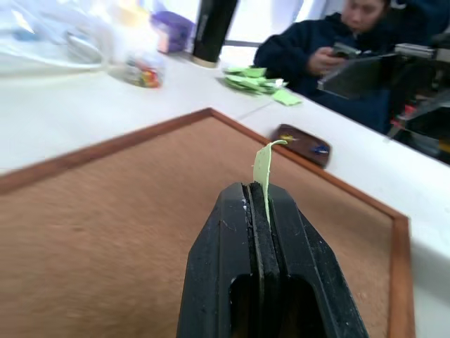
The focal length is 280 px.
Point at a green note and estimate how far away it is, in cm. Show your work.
Position in the image: (282, 95)
Endpoints: (275, 92), (297, 103)
Size in the image = sqrt((297 - 275)**2 + (103 - 92)**2) = 25 px
True size ~ 5.8 cm
Depth = focal length * true size / size in the image = 280 * 5.8 / 25 = 65.0 cm
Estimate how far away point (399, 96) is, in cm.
22.2
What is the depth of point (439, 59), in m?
0.195
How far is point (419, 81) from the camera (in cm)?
20.8
